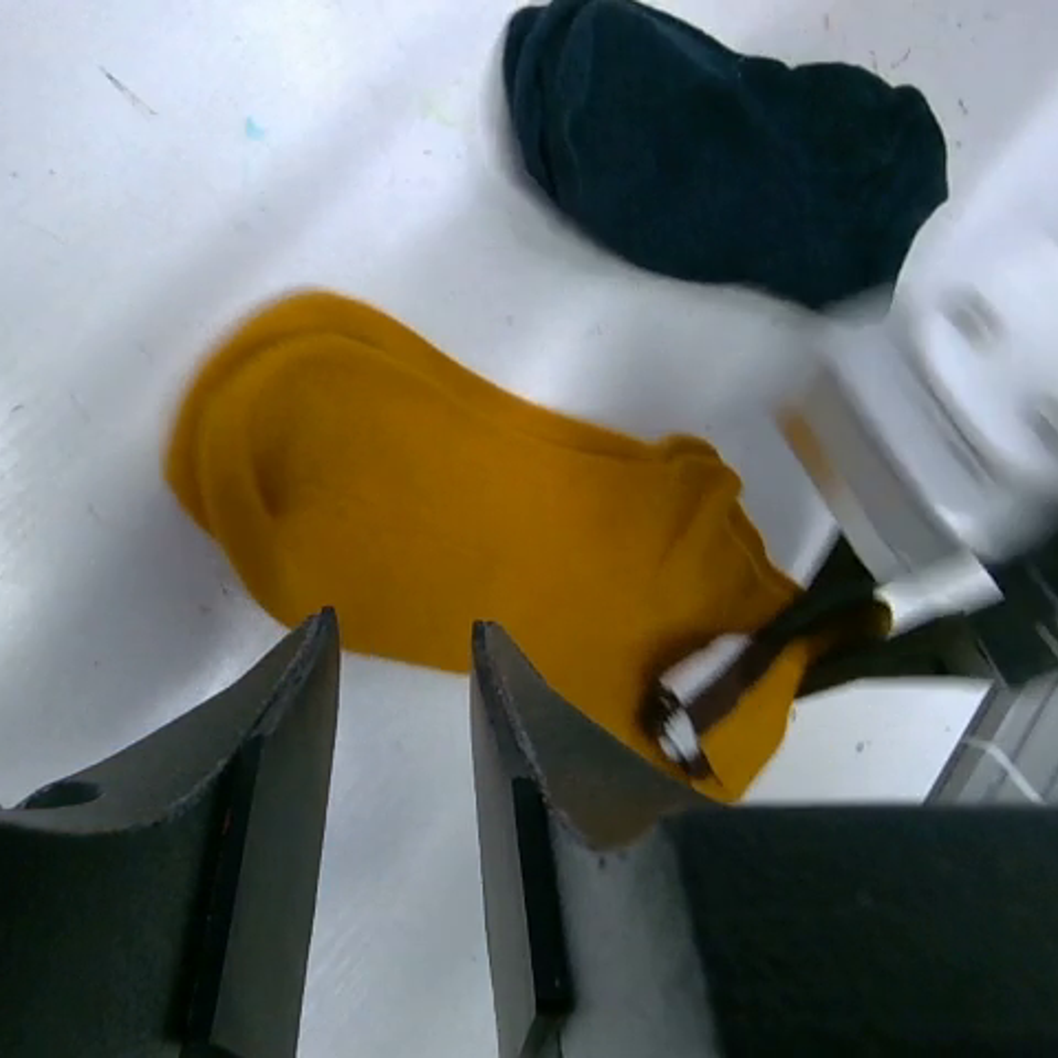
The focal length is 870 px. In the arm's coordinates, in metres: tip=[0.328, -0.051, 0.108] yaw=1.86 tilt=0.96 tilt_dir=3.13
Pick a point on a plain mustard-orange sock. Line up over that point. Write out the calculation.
Plain mustard-orange sock: pixel (369, 483)
Where the gripper would land: (283, 602)
Gap right in the image ≈ 0.025 m
Gap up in the image ≈ 0.033 m
Image right, in the arm's axes = (cos(yaw), sin(yaw)) = (cos(1.86), sin(1.86)) = (-0.285, 0.958)
Image up, in the arm's axes = (-sin(yaw), cos(yaw)) = (-0.958, -0.285)
Move = gap right × image right + gap up × image up = 0.025 × (-0.285, 0.958) + 0.033 × (-0.958, -0.285) = (-0.039, 0.015) m
Target = tip + move = (0.328, -0.051) + (-0.039, 0.015) = (0.289, -0.036) m
Length of the move = √((-0.039)² + 0.015²) = 0.042 m
Lined up to begin with (within 0.02 m)? 0.042 ≥ 0.02, so no
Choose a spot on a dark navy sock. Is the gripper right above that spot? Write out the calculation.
Dark navy sock: pixel (713, 164)
Where the gripper would land: (283, 602)
Gap right in the image ≈ 0.142 m
Gap up in the image ≈ 0.145 m
Image right, in the arm's axes = (cos(yaw), sin(yaw)) = (cos(1.86), sin(1.86)) = (-0.285, 0.958)
Image up, in the arm's axes = (-sin(yaw), cos(yaw)) = (-0.958, -0.285)
Move = gap right × image right + gap up × image up = 0.142 × (-0.285, 0.958) + 0.145 × (-0.958, -0.285) = (-0.179, 0.095) m
Target = tip + move = (0.328, -0.051) + (-0.179, 0.095) = (0.149, 0.044) m
Length of the move = √((-0.179)² + 0.095²) = 0.203 m
Lined up (within 0.02 m)? 0.203 ≥ 0.02, so no
